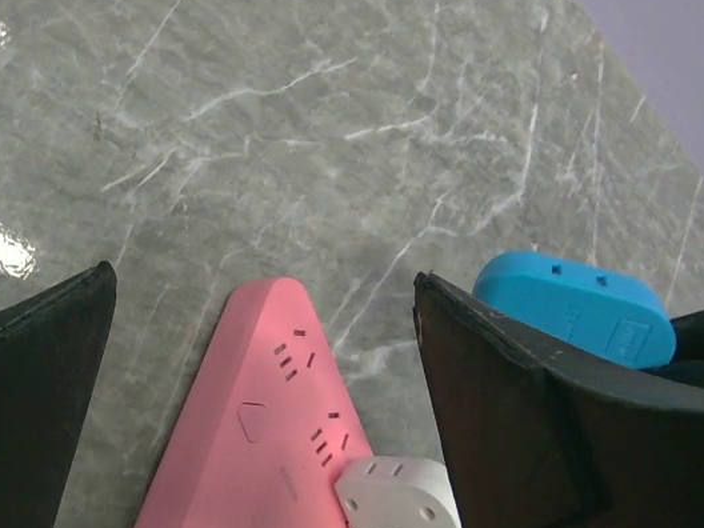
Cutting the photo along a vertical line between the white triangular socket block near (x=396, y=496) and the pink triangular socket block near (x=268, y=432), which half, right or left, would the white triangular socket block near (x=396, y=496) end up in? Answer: right
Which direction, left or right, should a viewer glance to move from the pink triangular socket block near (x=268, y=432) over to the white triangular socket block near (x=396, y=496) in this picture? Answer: right
